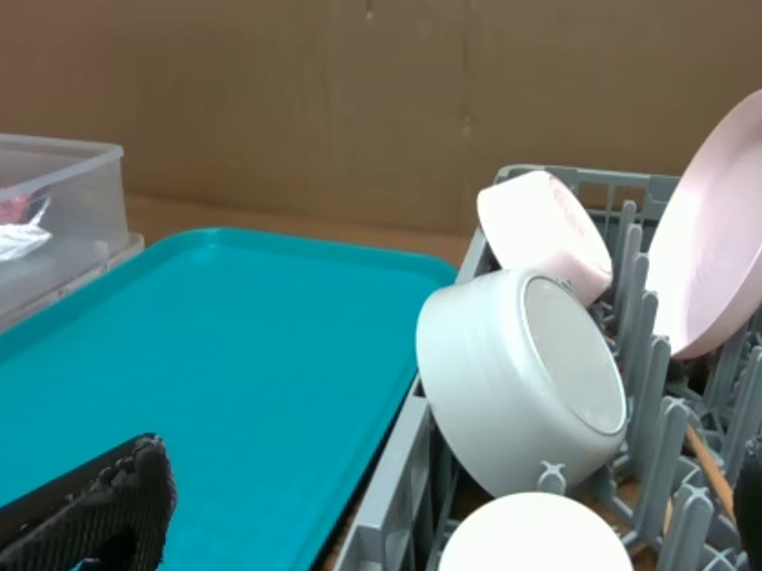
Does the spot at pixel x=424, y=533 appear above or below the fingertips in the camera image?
below

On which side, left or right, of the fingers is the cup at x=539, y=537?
right

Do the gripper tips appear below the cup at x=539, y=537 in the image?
no

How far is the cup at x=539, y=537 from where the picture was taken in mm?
174

